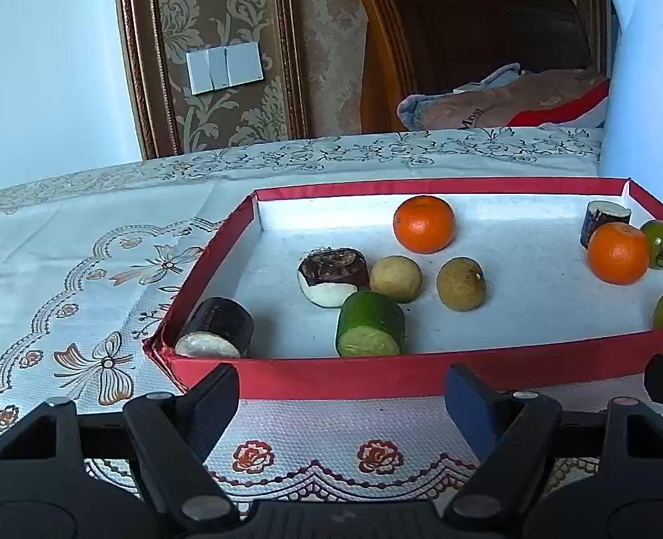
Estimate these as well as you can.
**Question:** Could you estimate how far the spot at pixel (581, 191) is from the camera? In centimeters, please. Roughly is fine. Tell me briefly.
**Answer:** Depth: 34 centimeters.

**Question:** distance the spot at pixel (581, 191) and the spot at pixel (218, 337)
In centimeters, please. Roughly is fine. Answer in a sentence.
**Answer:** That's roughly 30 centimeters.

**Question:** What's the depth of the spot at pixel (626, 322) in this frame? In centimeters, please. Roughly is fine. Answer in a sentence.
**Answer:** The depth is 23 centimeters.

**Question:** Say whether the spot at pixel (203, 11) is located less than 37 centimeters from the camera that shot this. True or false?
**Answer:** false

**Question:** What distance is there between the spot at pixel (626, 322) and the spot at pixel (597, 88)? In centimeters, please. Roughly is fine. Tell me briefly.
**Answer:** Roughly 170 centimeters in a straight line.

